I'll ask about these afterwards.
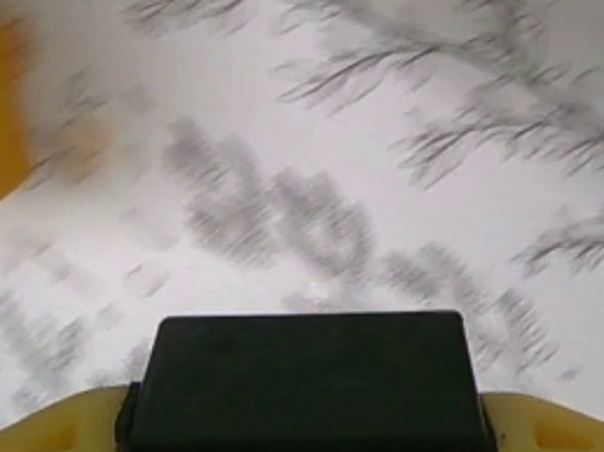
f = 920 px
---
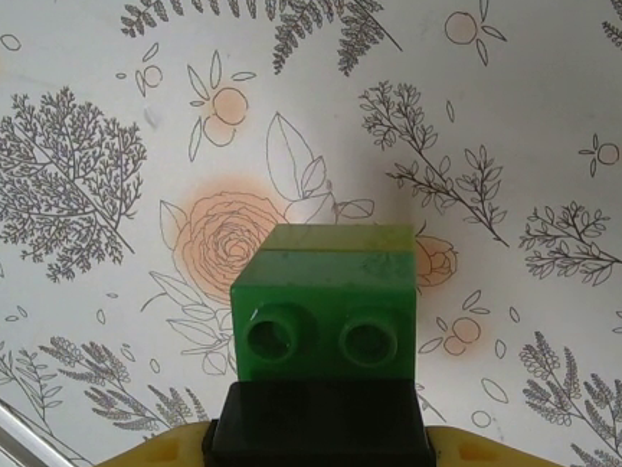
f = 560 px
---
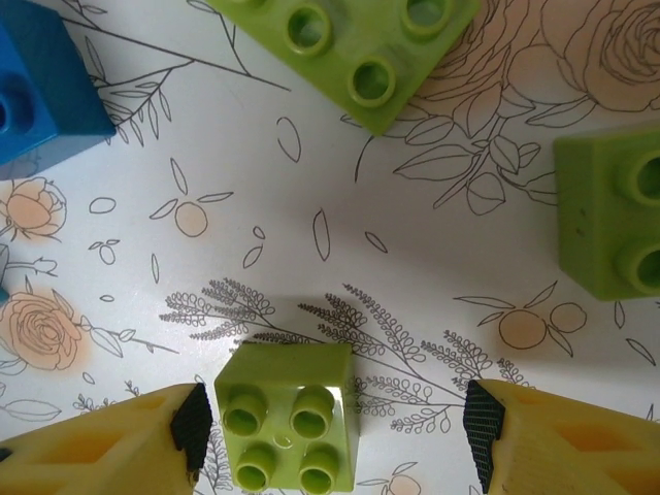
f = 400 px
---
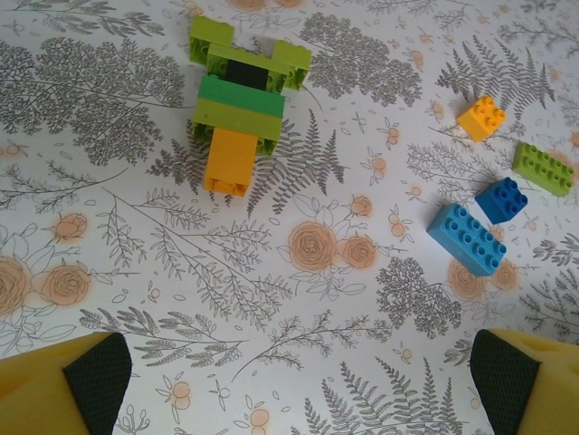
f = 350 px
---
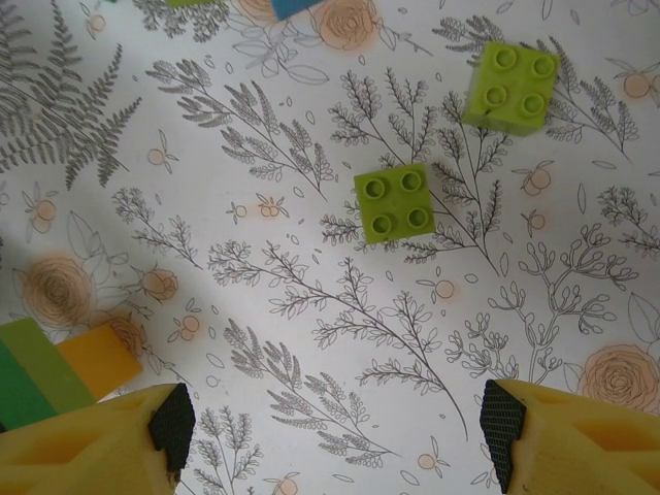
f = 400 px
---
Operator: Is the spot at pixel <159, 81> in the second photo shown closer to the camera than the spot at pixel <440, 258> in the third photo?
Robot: No.
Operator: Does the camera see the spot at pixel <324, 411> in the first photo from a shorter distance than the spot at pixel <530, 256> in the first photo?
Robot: Yes.
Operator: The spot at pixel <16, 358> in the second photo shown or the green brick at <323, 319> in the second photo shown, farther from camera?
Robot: The spot at pixel <16, 358> in the second photo shown.
